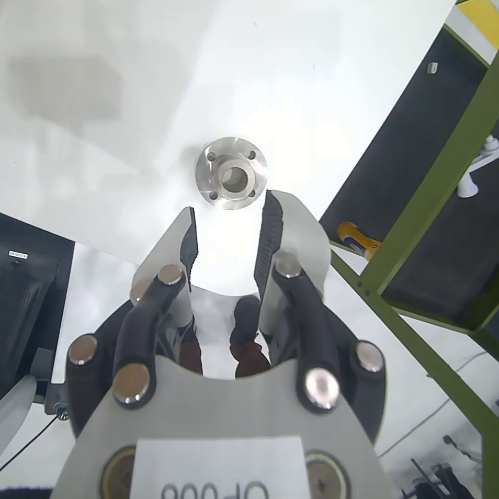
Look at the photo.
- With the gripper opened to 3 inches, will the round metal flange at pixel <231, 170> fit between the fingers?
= Yes
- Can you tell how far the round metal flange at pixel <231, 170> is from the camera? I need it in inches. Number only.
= 7.4
